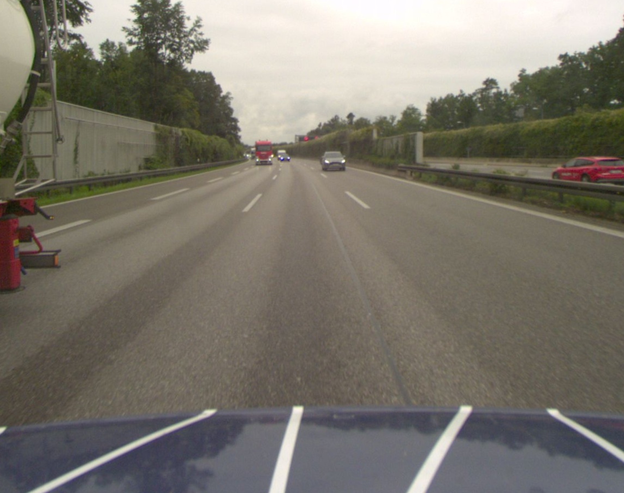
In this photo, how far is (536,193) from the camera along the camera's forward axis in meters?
12.8

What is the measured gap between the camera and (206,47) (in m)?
66.7

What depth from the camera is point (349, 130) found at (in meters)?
64.5

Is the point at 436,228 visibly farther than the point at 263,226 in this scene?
No

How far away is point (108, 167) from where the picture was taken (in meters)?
30.0

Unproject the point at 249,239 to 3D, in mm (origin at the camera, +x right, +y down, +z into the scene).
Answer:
(-1259, -186, 9989)

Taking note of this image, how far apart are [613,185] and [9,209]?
24013 mm

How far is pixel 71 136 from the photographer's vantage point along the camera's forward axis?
2453 centimetres

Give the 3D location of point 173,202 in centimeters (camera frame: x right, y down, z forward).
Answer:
(-508, -167, 1803)

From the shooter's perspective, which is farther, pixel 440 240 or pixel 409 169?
pixel 409 169

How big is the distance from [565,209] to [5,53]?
12.5 meters

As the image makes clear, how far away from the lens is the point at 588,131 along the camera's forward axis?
45724mm

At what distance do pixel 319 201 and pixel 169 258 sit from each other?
9265 millimetres

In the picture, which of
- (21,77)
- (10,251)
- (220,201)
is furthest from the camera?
(220,201)

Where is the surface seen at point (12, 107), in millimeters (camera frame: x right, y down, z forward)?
(-2709, -1248, 4266)

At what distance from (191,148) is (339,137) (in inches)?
1055

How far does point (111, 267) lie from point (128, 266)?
285 millimetres

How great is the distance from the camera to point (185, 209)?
610 inches

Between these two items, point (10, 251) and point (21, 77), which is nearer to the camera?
point (21, 77)

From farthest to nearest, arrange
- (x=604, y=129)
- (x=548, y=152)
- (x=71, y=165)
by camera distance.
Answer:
(x=548, y=152) → (x=604, y=129) → (x=71, y=165)

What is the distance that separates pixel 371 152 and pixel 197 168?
17.3 m

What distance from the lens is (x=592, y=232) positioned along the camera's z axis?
394 inches

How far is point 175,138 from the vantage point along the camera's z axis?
152 feet
